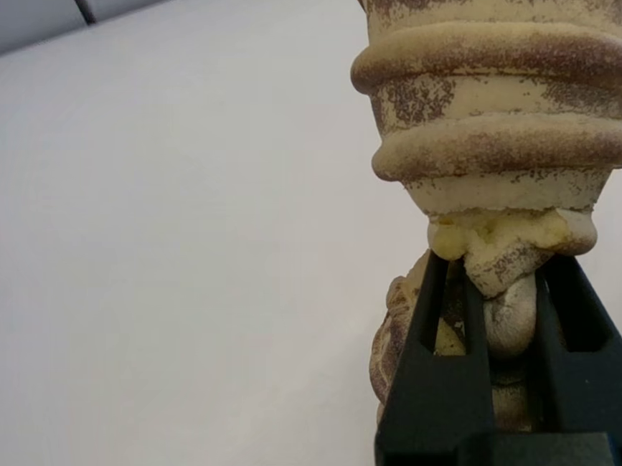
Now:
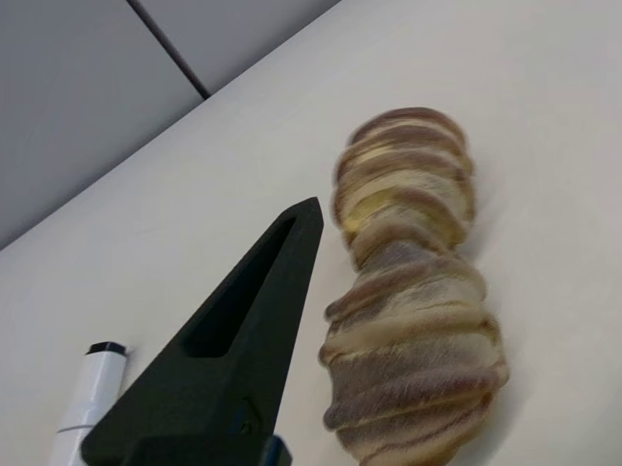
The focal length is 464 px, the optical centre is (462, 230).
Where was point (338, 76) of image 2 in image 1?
[258, 42]
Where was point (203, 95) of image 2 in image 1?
[87, 20]
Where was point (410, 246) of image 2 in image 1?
moved
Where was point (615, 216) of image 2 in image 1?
hidden
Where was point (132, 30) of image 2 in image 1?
out of view
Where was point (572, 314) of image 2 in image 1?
hidden
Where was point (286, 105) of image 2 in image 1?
[194, 56]
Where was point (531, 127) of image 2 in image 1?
hidden
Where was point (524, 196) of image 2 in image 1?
hidden
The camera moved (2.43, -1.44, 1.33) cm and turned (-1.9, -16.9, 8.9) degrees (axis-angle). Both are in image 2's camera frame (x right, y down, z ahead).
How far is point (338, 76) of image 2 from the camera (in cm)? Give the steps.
In image 1: (258, 42)
Lens distortion: small
Without the rotation = (258, 42) rotated by (1.9, 16.9, -8.9) degrees = (379, 62)
Disparity in x = 379 - 338 = 41 px
Pixels from centre = 379 - 462 = -83 px
Depth = (focal length * move right - pixels from centre * move ahead) / disparity = (464 * 2.43 - (-83) * 1.33) / 41 = (1127.52 - (-110.39)) / 41 = 1237.91 / 41 = 30.2 cm
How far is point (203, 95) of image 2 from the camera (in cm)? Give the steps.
In image 1: (87, 20)
Lens distortion: small
Without the rotation = (87, 20) rotated by (1.9, 16.9, -8.9) degrees = (248, 80)
Disparity in x = 248 - 203 = 45 px
Pixels from centre = 248 - 462 = -214 px
Depth = (focal length * move right - pixels from centre * move ahead) / disparity = (464 * 2.43 - (-214) * 1.33) / 45 = (1127.52 - (-284.62)) / 45 = 1412.14 / 45 = 31.4 cm
